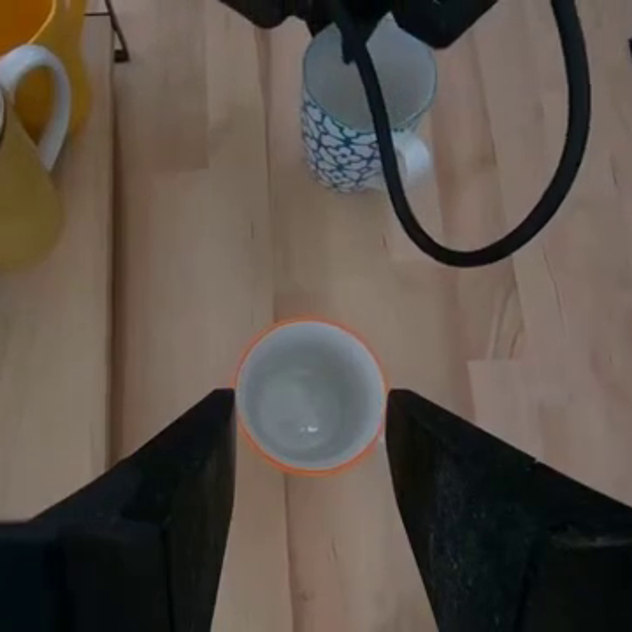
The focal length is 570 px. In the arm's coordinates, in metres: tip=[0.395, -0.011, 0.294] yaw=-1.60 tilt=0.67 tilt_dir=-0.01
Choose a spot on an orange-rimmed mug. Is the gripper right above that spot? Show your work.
Orange-rimmed mug: pixel (308, 395)
Where the gripper would land: (292, 487)
Offset right in the image ≈ 0.009 m
Offset up in the image ≈ 0.053 m
Image right, in the arm's axes = (cos(yaw), sin(yaw)) = (cos(-1.60), sin(-1.60)) = (-0.029, -1.000)
Image up, in the arm's axes = (-sin(yaw), cos(yaw)) = (1.000, -0.029)
Move = offset right × image right + offset up × image up = 0.009 × (-0.029, -1.000) + 0.053 × (1.000, -0.029) = (0.053, -0.011) m
Target = tip + move = (0.395, -0.011) + (0.053, -0.011) = (0.448, -0.022) m
Distance to move = √(0.053² + (-0.011)²) = 0.054 m
Lined up (within 0.02 m)? 0.054 ≥ 0.02, so no
